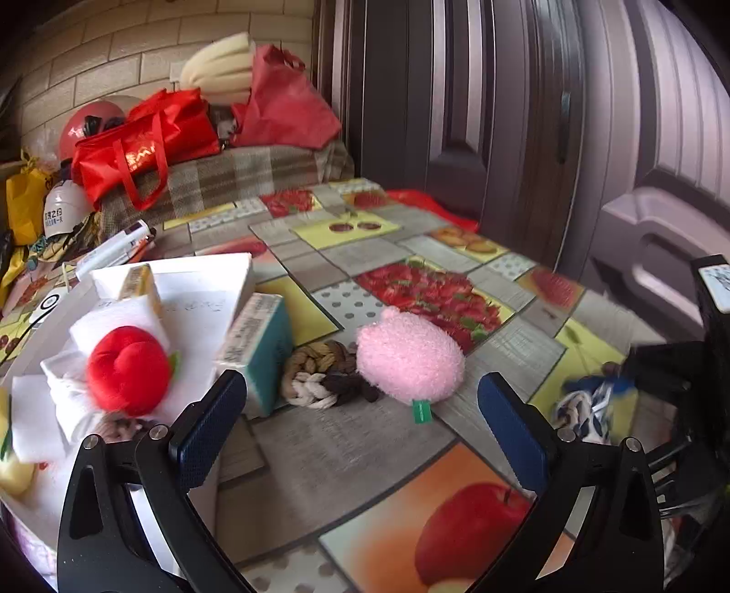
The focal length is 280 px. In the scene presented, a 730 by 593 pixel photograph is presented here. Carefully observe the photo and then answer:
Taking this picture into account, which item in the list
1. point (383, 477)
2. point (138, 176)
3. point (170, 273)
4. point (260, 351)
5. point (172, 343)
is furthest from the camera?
point (138, 176)

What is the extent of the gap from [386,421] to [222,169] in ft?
2.321

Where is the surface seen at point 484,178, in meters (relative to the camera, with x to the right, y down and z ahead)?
(0.338, -0.332, 0.674)

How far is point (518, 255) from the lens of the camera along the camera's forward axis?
1.236 feet

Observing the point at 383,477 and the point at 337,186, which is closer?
the point at 383,477

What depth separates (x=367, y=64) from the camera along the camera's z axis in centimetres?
63.2

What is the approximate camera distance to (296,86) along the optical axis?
602 millimetres

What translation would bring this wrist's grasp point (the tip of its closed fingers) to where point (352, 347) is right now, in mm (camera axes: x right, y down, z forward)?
(-7, 5, 98)

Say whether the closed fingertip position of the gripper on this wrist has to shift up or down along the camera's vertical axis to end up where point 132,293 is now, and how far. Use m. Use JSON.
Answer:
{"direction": "up", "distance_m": 0.039}

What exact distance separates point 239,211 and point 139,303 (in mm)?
374

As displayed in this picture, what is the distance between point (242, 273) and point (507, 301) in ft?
0.955

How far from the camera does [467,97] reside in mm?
602

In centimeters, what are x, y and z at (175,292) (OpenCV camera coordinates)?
(-21.6, -0.8, 27.6)

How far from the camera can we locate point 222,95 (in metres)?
0.585

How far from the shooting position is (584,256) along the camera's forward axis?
499 mm

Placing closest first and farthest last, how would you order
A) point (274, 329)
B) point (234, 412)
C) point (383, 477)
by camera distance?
point (234, 412)
point (383, 477)
point (274, 329)

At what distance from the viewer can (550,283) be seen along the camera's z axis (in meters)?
0.316

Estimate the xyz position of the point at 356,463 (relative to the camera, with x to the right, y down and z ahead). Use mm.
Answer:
(-3, 96, 144)

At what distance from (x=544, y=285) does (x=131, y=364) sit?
42.7 centimetres

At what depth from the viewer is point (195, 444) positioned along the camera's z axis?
2.53 inches

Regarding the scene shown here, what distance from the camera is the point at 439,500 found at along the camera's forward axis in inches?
4.82

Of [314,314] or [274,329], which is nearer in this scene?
[274,329]

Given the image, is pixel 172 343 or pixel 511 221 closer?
pixel 172 343

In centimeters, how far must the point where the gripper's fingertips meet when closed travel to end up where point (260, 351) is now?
6.5

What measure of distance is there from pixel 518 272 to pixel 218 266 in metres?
0.368

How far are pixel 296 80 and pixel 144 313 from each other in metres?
0.755

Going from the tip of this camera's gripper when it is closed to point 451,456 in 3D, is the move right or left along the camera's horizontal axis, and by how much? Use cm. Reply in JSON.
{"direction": "right", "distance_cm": 5.5}
